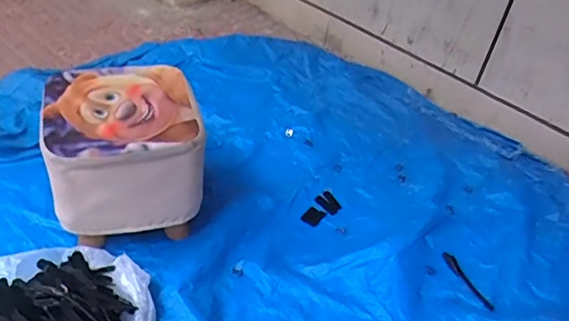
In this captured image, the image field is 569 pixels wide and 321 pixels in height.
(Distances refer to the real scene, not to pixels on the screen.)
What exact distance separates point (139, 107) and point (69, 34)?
888mm

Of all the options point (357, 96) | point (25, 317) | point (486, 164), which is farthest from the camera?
point (357, 96)

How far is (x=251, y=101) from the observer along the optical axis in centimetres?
140.6

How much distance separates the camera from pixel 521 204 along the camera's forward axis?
1.21 metres

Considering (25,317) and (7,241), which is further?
(7,241)

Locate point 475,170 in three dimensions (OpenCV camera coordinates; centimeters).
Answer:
(47.4, 2.6, 130.1)

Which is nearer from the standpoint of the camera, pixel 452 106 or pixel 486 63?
pixel 486 63

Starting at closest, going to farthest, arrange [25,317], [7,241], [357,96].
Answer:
[25,317], [7,241], [357,96]

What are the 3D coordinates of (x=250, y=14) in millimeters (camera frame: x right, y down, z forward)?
(-117, -500, 1799)

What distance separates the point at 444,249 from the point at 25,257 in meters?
0.80

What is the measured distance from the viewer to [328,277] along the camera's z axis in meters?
1.00

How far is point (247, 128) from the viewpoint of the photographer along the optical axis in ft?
4.33

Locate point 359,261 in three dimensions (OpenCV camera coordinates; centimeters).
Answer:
(14.4, 19.5, 101.1)

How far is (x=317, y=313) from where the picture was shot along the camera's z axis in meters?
0.94

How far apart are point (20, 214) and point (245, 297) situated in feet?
1.60

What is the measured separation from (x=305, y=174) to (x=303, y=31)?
0.69 meters

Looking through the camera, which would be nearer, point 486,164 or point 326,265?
point 326,265

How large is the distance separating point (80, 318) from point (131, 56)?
33.97 inches

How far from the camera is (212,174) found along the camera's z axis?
1.16m

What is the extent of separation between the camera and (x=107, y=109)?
93.0 cm

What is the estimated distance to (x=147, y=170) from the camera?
85.5 cm

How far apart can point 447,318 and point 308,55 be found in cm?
84.0

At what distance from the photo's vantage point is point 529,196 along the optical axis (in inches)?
49.16
